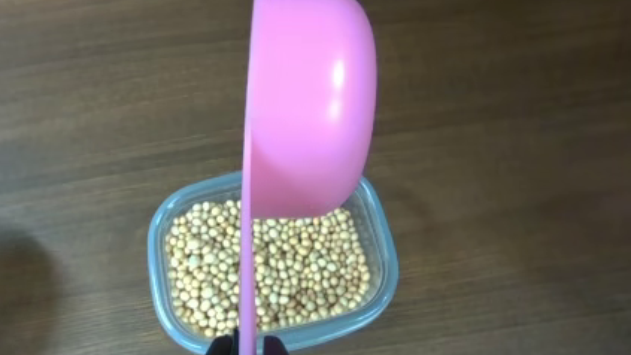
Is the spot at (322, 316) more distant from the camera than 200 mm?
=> Yes.
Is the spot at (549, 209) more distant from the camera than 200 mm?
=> Yes.
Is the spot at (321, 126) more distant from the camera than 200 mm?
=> No.
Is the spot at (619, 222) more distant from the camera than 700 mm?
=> No.
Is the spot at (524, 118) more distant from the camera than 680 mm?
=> No.
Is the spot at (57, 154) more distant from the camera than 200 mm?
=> Yes.
